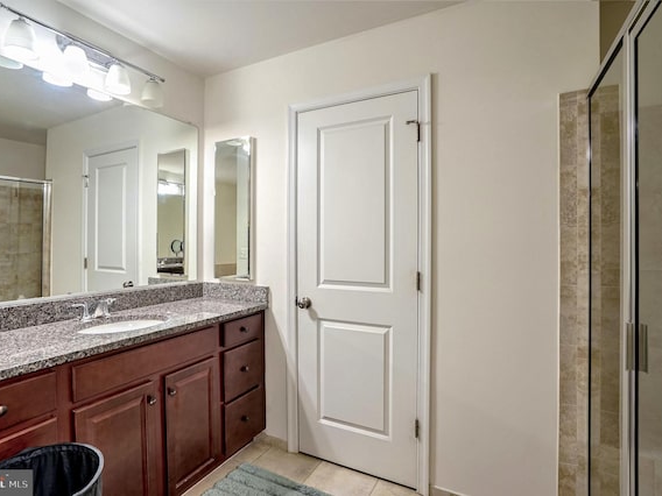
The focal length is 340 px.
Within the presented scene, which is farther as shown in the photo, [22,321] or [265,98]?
[265,98]

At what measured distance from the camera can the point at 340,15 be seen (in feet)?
5.76

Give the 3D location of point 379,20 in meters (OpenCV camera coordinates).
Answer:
(0.25, -1.20, 1.79)

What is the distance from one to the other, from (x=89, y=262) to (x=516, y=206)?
7.31 ft

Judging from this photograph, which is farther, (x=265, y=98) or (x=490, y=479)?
(x=265, y=98)

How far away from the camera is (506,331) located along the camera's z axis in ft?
5.21

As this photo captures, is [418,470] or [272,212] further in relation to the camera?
[272,212]

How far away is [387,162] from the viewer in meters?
1.82

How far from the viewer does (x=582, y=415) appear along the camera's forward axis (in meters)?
1.45

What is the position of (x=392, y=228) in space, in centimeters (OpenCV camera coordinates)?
(33, -10, 182)

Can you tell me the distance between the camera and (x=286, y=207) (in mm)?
2109

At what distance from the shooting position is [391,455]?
5.97 ft

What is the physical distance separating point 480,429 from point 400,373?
435 millimetres

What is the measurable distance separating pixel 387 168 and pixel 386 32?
0.73m

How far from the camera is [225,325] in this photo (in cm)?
190

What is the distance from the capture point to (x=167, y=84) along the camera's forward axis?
219cm

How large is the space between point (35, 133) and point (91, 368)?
1.23m

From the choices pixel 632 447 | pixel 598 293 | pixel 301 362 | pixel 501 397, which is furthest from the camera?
pixel 301 362

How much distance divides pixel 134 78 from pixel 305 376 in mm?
2070

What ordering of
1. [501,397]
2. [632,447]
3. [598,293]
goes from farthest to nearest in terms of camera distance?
[501,397], [598,293], [632,447]

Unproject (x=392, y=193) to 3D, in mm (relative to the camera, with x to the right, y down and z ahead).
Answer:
(326, -289, 1815)

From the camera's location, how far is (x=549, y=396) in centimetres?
151

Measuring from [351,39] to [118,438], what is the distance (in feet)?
7.42
